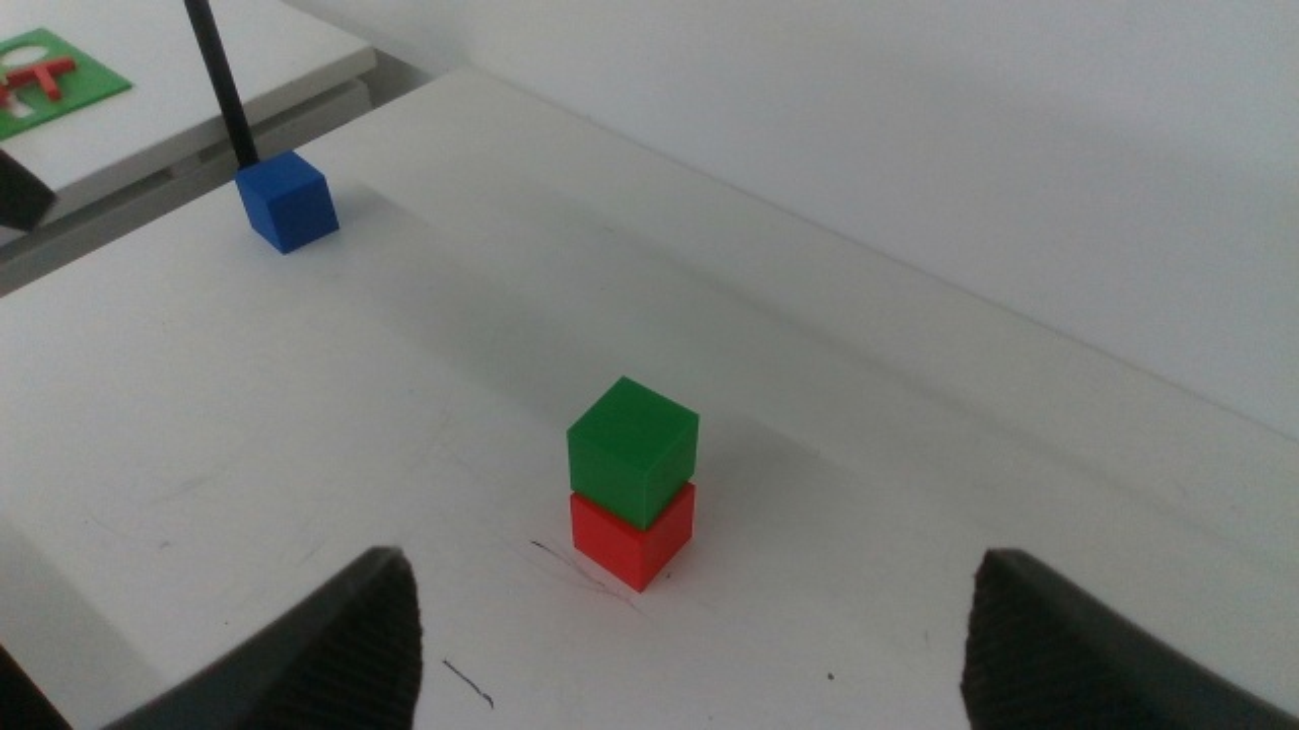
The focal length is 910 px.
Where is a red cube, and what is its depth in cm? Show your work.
Pixel: (630, 550)
Edges: (576, 545), (691, 534)
Apparent size = √((691 - 576)² + (545 - 534)²) = 116 px
Real size ≈ 6.6 cm
Distance from the camera = focal length · real size / apparent size = 910 · 6.6 / 116 = 51.8 cm
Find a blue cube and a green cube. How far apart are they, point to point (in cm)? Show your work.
Blue cube: at (281, 183), depth ≈ 70.2 cm
Green cube: at (634, 439), depth ≈ 45.3 cm
Difference across the image ≈ 32.2 cm
Depth difference = 70.2 - 45.3 = 24.9 cm
Total distance = √(difference across the image² + depth difference²) = √(32.2² + 24.9²) = 40.7 cm
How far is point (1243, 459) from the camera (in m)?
0.59
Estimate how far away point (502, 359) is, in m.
0.65
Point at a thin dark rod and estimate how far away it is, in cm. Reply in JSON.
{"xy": [236, 122], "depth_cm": 84.1}
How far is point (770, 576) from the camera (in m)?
0.52
